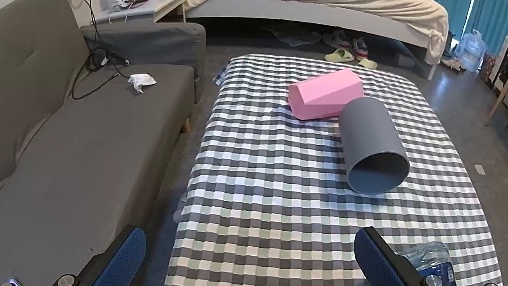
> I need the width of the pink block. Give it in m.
About 0.060 m
